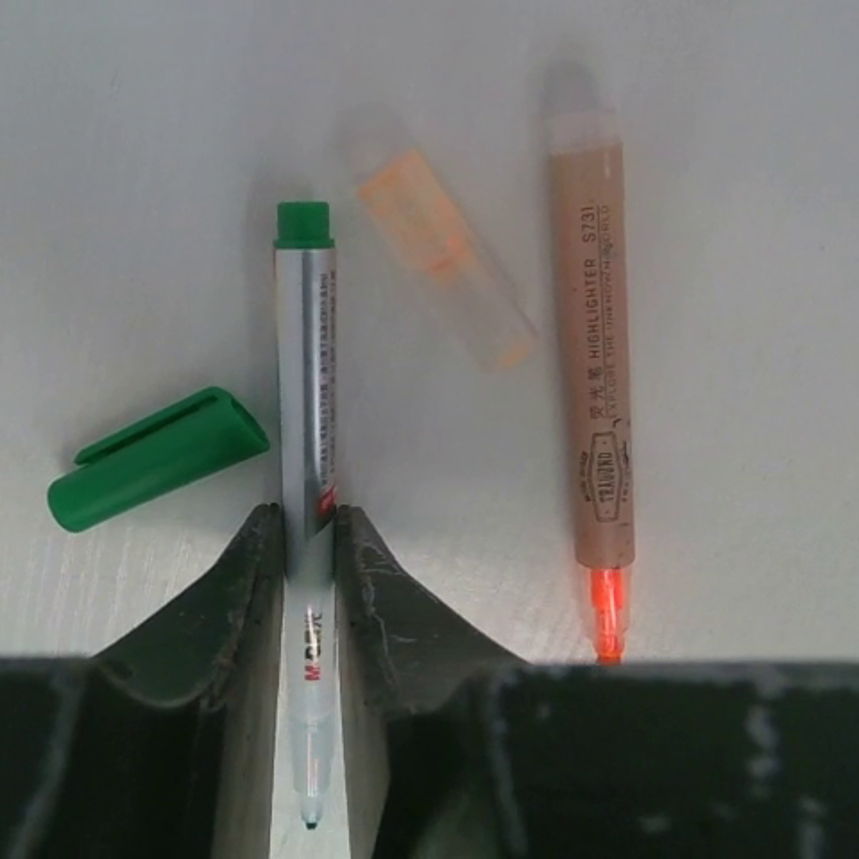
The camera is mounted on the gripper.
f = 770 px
**What's the as-the-crow-flies distance from the orange highlighter seen at (x=584, y=126) to the green pen cap seen at (x=199, y=437) (meters)?**
Roughly 0.086 meters.

**How wide is the green pen cap seen at (x=199, y=437) from the gripper's point of view (meters)?**
Roughly 0.014 meters.

**How long do you think the green pen cap seen at (x=199, y=437) is (meters)?**
Roughly 0.042 meters.

**Can you tell how far the green pen cap seen at (x=199, y=437) is from the camera (meters)?**
Roughly 0.141 meters.

